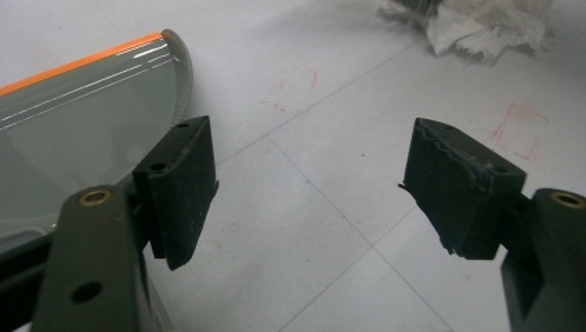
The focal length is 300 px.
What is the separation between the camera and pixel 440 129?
0.095 meters

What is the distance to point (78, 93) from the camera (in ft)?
0.672

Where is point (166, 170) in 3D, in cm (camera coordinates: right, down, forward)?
(-3.1, 0.1, 7.5)

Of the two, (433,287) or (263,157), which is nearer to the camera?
(433,287)

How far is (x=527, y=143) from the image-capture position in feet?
0.619

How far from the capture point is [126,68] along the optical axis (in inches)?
8.54

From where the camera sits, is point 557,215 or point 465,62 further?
point 465,62

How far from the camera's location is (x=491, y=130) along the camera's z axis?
0.193m

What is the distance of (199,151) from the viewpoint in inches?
3.75

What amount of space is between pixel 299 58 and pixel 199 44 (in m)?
0.080

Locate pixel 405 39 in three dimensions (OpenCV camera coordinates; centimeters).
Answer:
(9.2, -10.2, 24.1)

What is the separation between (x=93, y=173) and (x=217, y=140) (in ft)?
0.242

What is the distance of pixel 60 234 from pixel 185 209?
0.091 feet

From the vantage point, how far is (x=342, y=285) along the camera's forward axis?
0.468 ft

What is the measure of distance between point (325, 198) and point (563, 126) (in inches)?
6.65

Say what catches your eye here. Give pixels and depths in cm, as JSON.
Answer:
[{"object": "dustpan", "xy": [83, 130], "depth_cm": 18.9}]

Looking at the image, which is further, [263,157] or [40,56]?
[40,56]

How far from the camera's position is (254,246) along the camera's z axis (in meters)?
0.152
